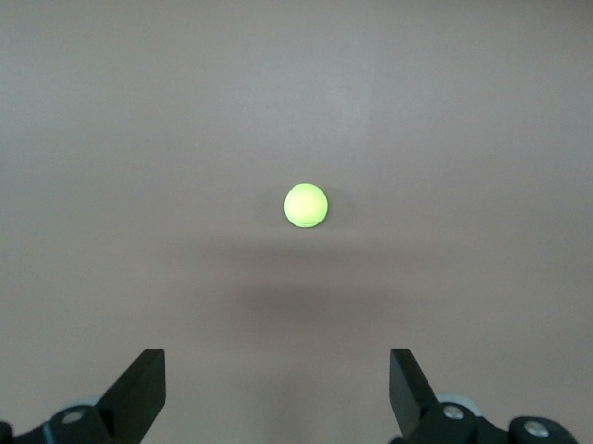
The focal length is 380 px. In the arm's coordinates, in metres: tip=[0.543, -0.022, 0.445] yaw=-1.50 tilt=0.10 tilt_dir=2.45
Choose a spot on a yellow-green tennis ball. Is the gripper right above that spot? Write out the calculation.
Yellow-green tennis ball: at (305, 205)
Spot straight below the gripper: (316, 210)
Gap right in the image ≈ -0.015 m
Gap up in the image ≈ 0.007 m
Image right, in the arm's axes = (cos(yaw), sin(yaw)) = (cos(-1.50), sin(-1.50)) = (0.071, -0.997)
Image up, in the arm's axes = (-sin(yaw), cos(yaw)) = (0.997, 0.071)
Move = gap right × image right + gap up × image up = -0.015 × (0.071, -0.997) + 0.007 × (0.997, 0.071) = (0.006, 0.015) m
New position = tip + move = (0.543, -0.022) + (0.006, 0.015) = (0.549, -0.007) m
Distance to move = √(0.006² + 0.015²) = 0.016 m
Lined up (within 0.02 m)? 0.016 < 0.02, so yes
